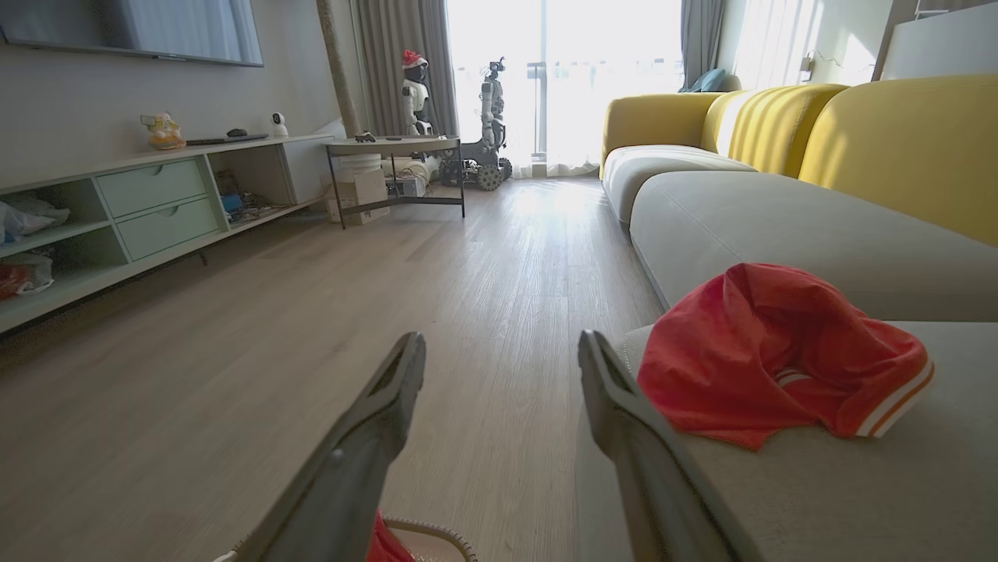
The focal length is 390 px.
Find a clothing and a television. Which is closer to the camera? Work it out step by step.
Clothing: at (770, 360), depth ≈ 29.1 cm
Television: at (178, 30), depth ≈ 174.5 cm
Compare the depths: 29.1 < 174.5
Answer: clothing
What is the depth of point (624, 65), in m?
3.30
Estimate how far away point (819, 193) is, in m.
1.06
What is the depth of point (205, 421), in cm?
86.0
